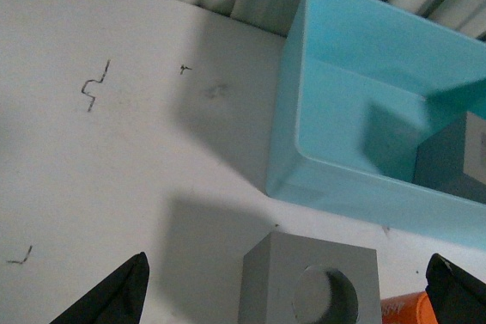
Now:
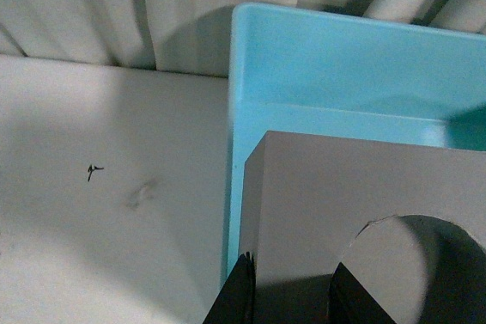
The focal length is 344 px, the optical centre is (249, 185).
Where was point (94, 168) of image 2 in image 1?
[185, 67]
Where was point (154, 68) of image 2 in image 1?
[227, 14]
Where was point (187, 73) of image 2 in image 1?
[253, 25]
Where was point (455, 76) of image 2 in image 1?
[437, 61]
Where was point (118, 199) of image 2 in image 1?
[201, 90]
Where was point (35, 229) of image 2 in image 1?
[143, 94]
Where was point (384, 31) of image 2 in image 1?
[398, 15]
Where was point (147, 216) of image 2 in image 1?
[219, 105]
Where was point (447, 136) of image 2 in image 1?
[425, 109]
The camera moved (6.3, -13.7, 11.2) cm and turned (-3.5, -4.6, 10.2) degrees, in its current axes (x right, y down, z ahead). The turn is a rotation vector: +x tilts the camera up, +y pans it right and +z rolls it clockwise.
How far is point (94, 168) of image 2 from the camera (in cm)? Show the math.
Match in image 1: (185, 67)
Lens distortion: small
Corrected for the turn = (185, 67) rotated by (3.5, 4.6, -10.2) degrees = (190, 56)
Parallax in y = 56 − 168 = -112 px
Pixels from centre = 56 − 185 = -129 px
Depth = (focal length × move down − pixels from centre × move ahead) ÷ parallax = (344 × (-13.7) − (-129) × 11.2) ÷ (-112) = (-4712.8 − (-1444.8)) ÷ (-112) = -3268 ÷ (-112) = 29.2 cm
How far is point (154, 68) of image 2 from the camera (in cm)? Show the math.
Match in image 1: (227, 14)
Lens distortion: small
Corrected for the turn = (227, 14) rotated by (3.5, 4.6, -10.2) degrees = (222, -8)
Parallax in y = -8 − 68 = -76 px
Pixels from centre = -8 − 185 = -193 px
Depth = (focal length × move down − pixels from centre × move ahead) ÷ parallax = (344 × (-13.7) − (-193) × 11.2) ÷ (-76) = (-4712.8 − (-2161.6)) ÷ (-76) = -2551.2 ÷ (-76) = 33.6 cm
